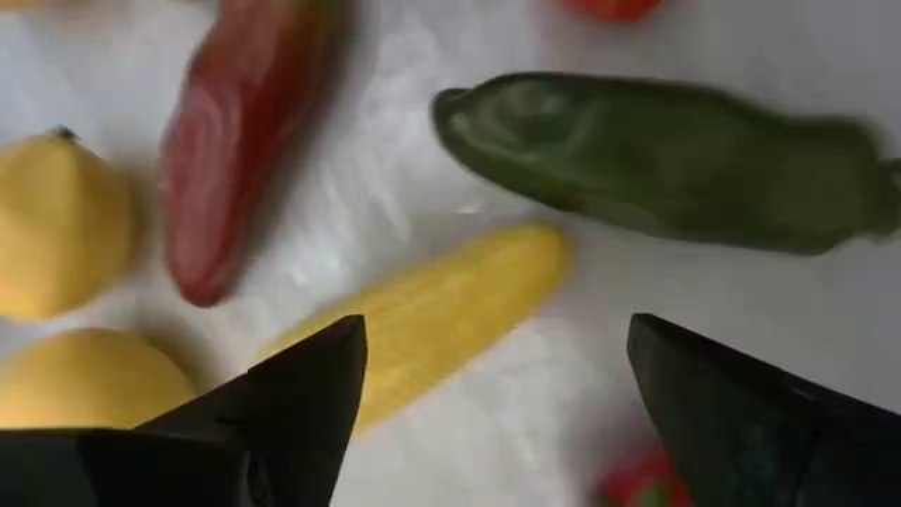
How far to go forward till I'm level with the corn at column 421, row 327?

Roughly 2.3 cm.

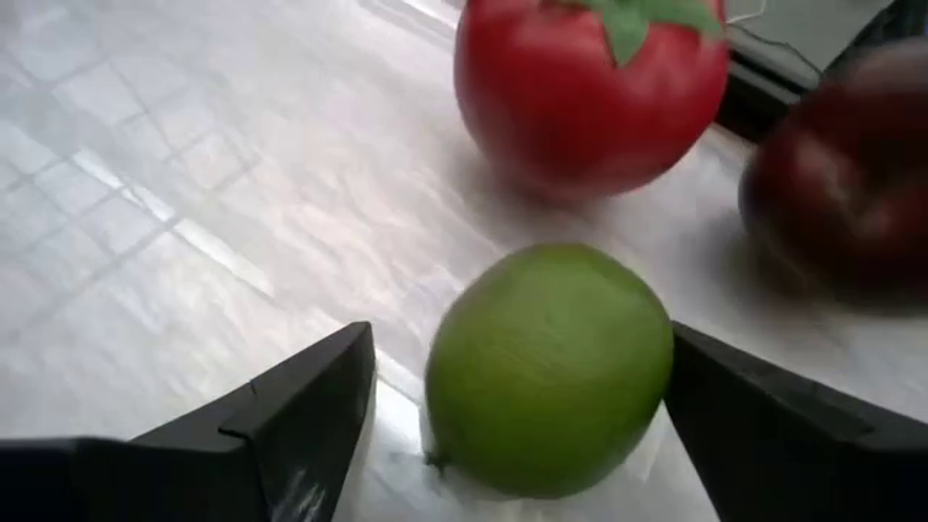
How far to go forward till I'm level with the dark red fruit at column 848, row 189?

Roughly 1.1 cm.

